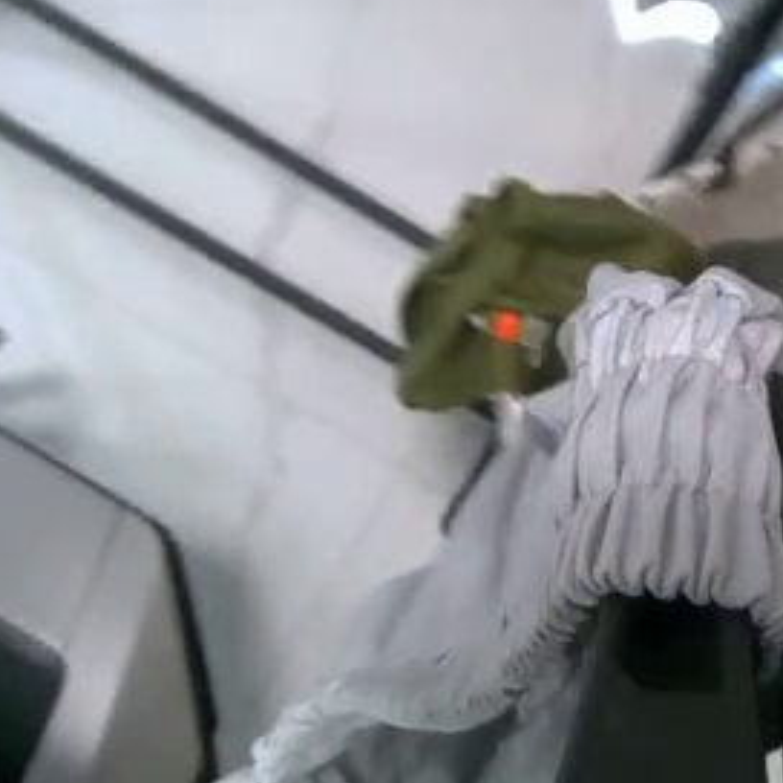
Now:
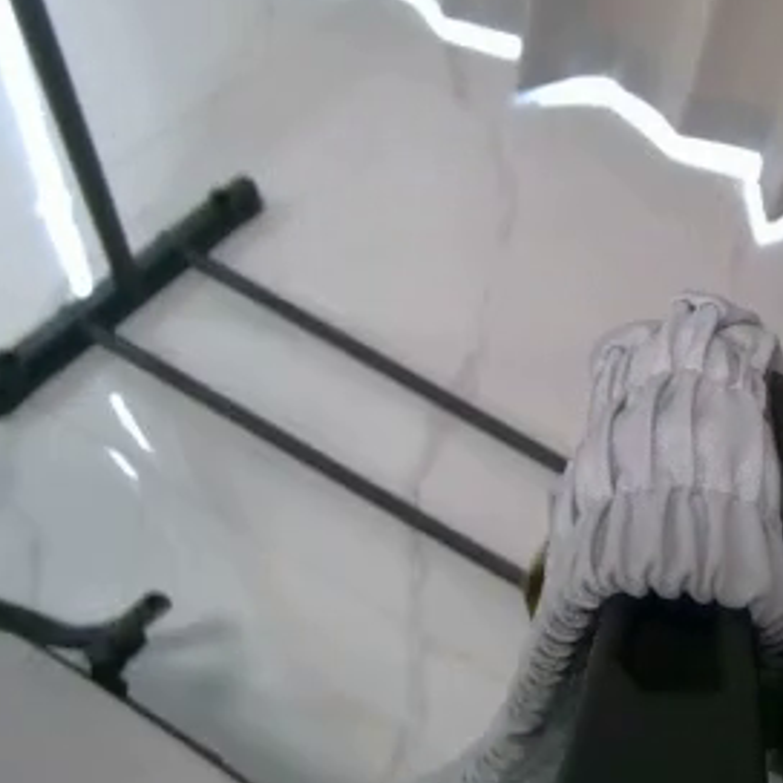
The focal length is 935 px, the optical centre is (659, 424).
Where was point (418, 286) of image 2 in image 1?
[263, 42]
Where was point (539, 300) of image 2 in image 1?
[396, 71]
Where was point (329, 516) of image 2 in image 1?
[172, 274]
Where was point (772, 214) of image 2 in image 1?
[640, 9]
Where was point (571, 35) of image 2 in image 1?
out of view
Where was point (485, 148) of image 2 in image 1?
out of view
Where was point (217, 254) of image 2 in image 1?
out of view
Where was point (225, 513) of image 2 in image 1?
[53, 264]
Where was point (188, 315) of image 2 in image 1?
out of view
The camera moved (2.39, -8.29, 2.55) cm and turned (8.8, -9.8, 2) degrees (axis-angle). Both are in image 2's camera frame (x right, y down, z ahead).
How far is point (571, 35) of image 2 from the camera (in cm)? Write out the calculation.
In image 1: out of view, so can't triangulate
Depth by eye ≈ 134.4 cm
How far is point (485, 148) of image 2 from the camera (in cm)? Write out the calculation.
In image 1: out of view, so can't triangulate
Depth by eye ≈ 131.4 cm
